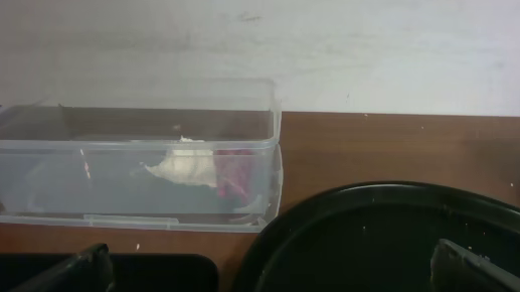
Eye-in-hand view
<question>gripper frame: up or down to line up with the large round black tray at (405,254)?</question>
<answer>Go down.</answer>
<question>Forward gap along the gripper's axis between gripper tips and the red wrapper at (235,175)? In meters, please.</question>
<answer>The red wrapper at (235,175): 0.205 meters.</answer>
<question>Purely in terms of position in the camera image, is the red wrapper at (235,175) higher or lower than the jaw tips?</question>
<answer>In the camera image, the red wrapper at (235,175) appears higher than the jaw tips.</answer>
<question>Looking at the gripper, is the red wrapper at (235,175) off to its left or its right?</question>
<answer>Left, no doubt.</answer>
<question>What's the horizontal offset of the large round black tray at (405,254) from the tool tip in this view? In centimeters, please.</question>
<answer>Around 13.1 centimeters right.</answer>
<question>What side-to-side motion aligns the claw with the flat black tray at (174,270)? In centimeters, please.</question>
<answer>Maybe 8.1 centimeters left.</answer>
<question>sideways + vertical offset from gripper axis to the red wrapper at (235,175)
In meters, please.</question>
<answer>Move 0.038 meters left and 0.098 meters down.</answer>
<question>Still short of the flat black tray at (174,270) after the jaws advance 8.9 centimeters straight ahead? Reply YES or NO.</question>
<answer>YES</answer>
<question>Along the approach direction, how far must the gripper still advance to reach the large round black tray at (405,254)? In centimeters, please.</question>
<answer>17.1 centimeters or so.</answer>
